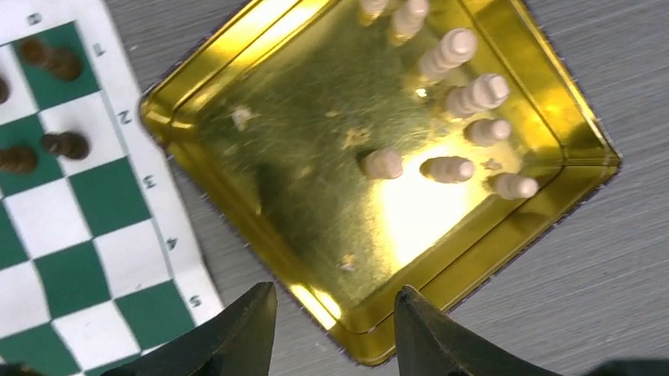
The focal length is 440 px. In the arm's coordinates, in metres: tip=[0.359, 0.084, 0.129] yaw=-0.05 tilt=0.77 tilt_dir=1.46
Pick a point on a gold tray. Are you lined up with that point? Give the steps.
Gold tray: pixel (291, 185)
Spot straight below the gripper: (324, 250)
Offset right in the picture ≈ -0.019 m
Offset up in the picture ≈ 0.038 m
Picture right, in the arm's axes = (cos(yaw), sin(yaw)) = (cos(-0.05), sin(-0.05)) = (0.999, -0.050)
Picture up, in the arm's axes = (-sin(yaw), cos(yaw)) = (0.050, 0.999)
Move = offset right × picture right + offset up × picture up = -0.019 × (0.999, -0.050) + 0.038 × (0.050, 0.999) = (-0.017, 0.039) m
New position = tip + move = (0.359, 0.084) + (-0.017, 0.039) = (0.342, 0.123) m
Length of the move = √((-0.017)² + 0.039²) = 0.043 m
Lined up (within 0.02 m)? 0.043 ≥ 0.02, so no
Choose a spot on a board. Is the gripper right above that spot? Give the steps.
Board: pixel (67, 256)
Spot straight below the gripper: (324, 250)
Offset right in the picture ≈ -0.147 m
Offset up in the picture ≈ -0.001 m
Picture right, in the arm's axes = (cos(yaw), sin(yaw)) = (cos(-0.05), sin(-0.05)) = (0.999, -0.050)
Picture up, in the arm's axes = (-sin(yaw), cos(yaw)) = (0.050, 0.999)
Move = offset right × picture right + offset up × picture up = -0.147 × (0.999, -0.050) + (-0.001) × (0.050, 0.999) = (-0.147, 0.006) m
New position = tip + move = (0.359, 0.084) + (-0.147, 0.006) = (0.212, 0.090) m
Length of the move = √((-0.147)² + 0.006²) = 0.147 m
Lined up (within 0.02 m)? 0.147 ≥ 0.02, so no
